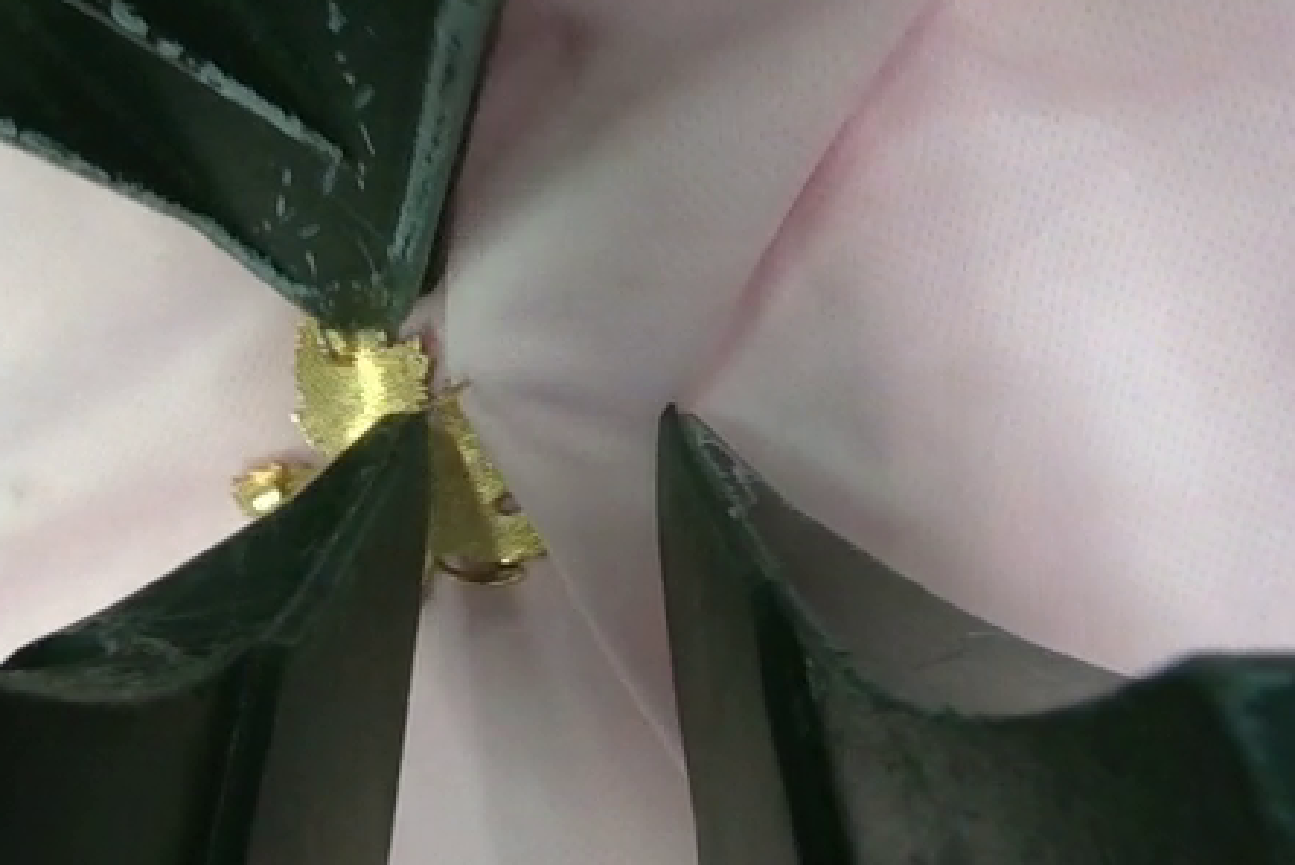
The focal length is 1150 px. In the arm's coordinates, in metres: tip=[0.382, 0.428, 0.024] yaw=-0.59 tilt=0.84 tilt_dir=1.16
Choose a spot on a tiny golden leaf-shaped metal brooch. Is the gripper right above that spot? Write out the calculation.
Tiny golden leaf-shaped metal brooch: pixel (356, 377)
Spot straight below the gripper: (540, 437)
Error right in the picture ≈ -0.024 m
Error up in the picture ≈ 0.008 m
Picture right, in the arm's axes = (cos(yaw), sin(yaw)) = (cos(-0.59), sin(-0.59)) = (0.831, -0.556)
Picture up, in the arm's axes = (-sin(yaw), cos(yaw)) = (0.556, 0.831)
Move = error right × picture right + error up × picture up = -0.024 × (0.831, -0.556) + 0.008 × (0.556, 0.831) = (-0.015, 0.020) m
Goal = tip + move = (0.382, 0.428) + (-0.015, 0.020) = (0.367, 0.448) m
Length of the move = √((-0.015)² + 0.020²) = 0.025 m
Lined up (within 0.02 m)? 0.025 ≥ 0.02, so no
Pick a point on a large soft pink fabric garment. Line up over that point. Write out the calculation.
Large soft pink fabric garment: pixel (970, 120)
Spot straight below the gripper: (540, 437)
Error right in the picture ≈ 0.053 m
Error up in the picture ≈ 0.040 m
Picture right, in the arm's axes = (cos(yaw), sin(yaw)) = (cos(-0.59), sin(-0.59)) = (0.831, -0.556)
Picture up, in the arm's axes = (-sin(yaw), cos(yaw)) = (0.556, 0.831)
Move = error right × picture right + error up × picture up = 0.053 × (0.831, -0.556) + 0.040 × (0.556, 0.831) = (0.066, 0.004) m
Goal = tip + move = (0.382, 0.428) + (0.066, 0.004) = (0.448, 0.432) m
Length of the move = √(0.066² + 0.004²) = 0.066 m
Lined up before moving (within 0.02 m)? 0.066 ≥ 0.02, so no
